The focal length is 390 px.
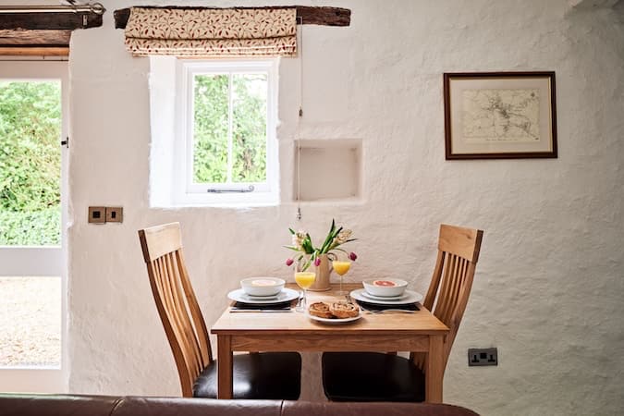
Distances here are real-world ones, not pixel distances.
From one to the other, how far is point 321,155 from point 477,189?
2.73 ft

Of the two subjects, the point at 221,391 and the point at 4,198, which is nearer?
the point at 221,391

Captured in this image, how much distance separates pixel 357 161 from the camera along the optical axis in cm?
213

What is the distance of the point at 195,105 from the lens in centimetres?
220

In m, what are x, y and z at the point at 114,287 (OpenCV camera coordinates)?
(-1.00, 0.40, 1.95)

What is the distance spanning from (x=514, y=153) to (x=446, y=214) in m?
0.45

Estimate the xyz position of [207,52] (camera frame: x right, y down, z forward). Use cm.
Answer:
(-53, -79, 197)

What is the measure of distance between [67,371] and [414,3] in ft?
8.59

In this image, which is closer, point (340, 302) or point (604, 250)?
point (340, 302)

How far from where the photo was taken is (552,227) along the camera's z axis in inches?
76.1

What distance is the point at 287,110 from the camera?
196cm

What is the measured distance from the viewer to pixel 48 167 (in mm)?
2168

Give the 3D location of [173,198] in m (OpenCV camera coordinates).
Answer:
(-0.77, -0.05, 2.15)

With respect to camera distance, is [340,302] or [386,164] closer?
[340,302]

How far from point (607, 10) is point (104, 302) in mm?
2931

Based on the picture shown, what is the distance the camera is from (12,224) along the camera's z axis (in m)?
2.16

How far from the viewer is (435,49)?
197cm

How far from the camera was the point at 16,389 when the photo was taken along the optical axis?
2148mm

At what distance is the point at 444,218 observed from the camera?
1938mm

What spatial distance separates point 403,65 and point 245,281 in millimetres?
1317

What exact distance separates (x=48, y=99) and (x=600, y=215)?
299 centimetres
